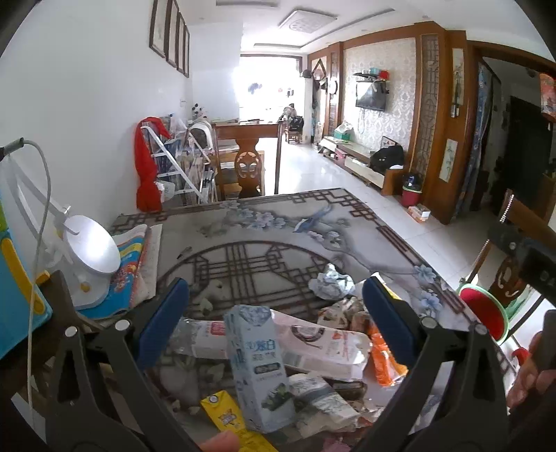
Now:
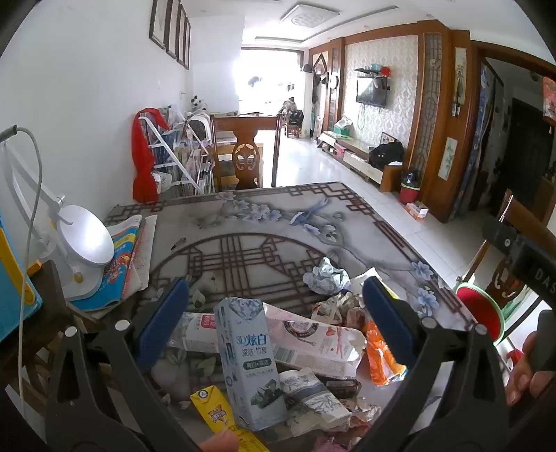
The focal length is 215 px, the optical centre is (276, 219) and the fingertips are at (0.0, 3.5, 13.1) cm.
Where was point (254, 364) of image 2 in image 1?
[263, 369]
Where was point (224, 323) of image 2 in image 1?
[234, 330]
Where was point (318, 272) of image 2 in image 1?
[323, 278]
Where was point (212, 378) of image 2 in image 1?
[221, 383]
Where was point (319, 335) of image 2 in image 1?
[326, 339]
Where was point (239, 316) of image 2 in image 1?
[248, 323]
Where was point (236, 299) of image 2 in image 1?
[245, 306]
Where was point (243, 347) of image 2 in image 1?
[252, 352]
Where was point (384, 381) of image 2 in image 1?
[390, 382]
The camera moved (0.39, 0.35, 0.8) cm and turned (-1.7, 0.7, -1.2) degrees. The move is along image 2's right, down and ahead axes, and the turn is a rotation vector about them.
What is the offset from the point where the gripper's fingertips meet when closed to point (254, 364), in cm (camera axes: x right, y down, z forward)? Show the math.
Match in image 1: (263, 369)
Lens distortion: too large to triangulate
Estimated depth ≈ 17.1 cm
Right of the camera ≈ -2.1 cm
Down from the camera ≈ 14.0 cm
From the fingertips = (right, down, depth) − fingertips = (-2.1, 14.0, 17.1) − (0.0, 3.5, 13.1) = (-2.1, 10.5, 4.0) cm
Is that point where the fingertips would close? no
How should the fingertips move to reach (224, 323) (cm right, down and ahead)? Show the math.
Match in image 1: (234, 330)
Lens distortion: too large to triangulate
Estimated depth ≈ 19.1 cm
Right of the camera ≈ -5.1 cm
Down from the camera ≈ 10.4 cm
From the fingertips = (right, down, depth) − fingertips = (-5.1, 10.4, 19.1) − (0.0, 3.5, 13.1) = (-5.1, 6.9, 6.0) cm
Is that point where the fingertips would close? no
